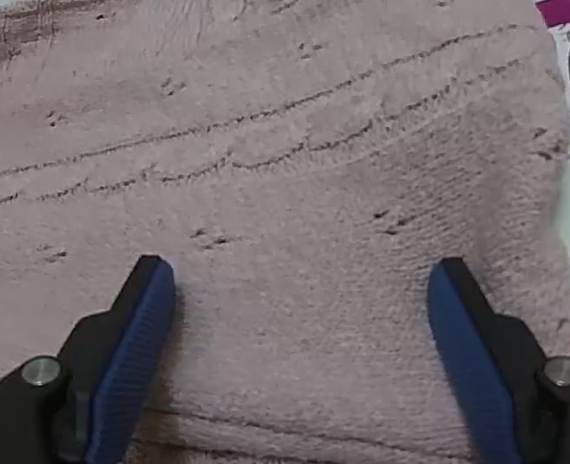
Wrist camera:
* **the surface at (404, 440) depth estimate:** 9.7 centimeters.
* **the surface at (383, 354) depth estimate:** 10.8 centimeters.
* **the surface at (432, 277) depth estimate:** 10.9 centimeters.
* **the surface at (212, 260) depth estimate:** 13.2 centimeters.
